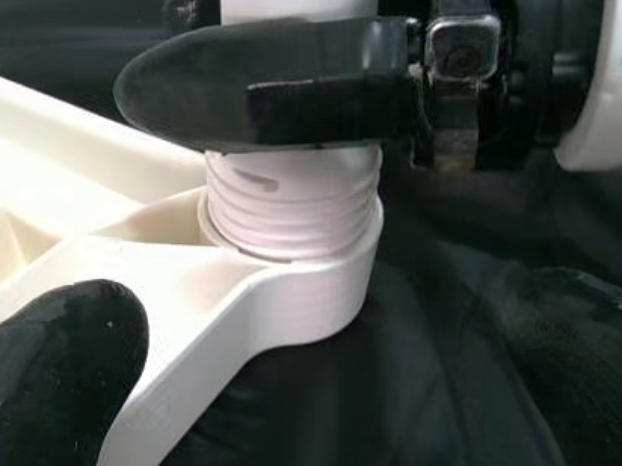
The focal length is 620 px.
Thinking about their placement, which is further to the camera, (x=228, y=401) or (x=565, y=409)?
(x=228, y=401)

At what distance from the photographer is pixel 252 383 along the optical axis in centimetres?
18.4

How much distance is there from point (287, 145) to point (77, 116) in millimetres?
130

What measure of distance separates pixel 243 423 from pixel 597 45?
0.427 feet

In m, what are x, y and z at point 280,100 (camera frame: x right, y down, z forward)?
(-0.006, -0.023, 0.107)

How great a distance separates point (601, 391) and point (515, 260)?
15.9 centimetres

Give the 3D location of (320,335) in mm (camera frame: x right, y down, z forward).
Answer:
(3, 33, 191)

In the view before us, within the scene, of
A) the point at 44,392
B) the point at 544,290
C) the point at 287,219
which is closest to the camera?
the point at 44,392

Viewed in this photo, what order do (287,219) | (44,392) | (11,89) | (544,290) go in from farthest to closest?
(11,89) > (287,219) > (544,290) > (44,392)

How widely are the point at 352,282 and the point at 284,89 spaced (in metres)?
0.09

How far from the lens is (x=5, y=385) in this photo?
62mm

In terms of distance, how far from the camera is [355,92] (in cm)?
10.8

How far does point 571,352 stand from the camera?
81 mm

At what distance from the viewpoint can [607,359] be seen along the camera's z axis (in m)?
0.08

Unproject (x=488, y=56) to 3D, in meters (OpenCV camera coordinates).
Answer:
(0.031, -0.031, 0.108)

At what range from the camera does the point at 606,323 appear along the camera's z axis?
0.256 feet

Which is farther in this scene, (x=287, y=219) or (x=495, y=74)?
(x=287, y=219)

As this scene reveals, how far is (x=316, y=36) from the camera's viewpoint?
10.8 cm

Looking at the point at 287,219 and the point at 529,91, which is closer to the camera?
the point at 529,91

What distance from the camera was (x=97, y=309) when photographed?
8.3 centimetres

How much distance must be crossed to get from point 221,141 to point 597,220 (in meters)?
0.18

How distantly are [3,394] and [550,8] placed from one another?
10.5 cm

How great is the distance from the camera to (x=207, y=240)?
187 mm
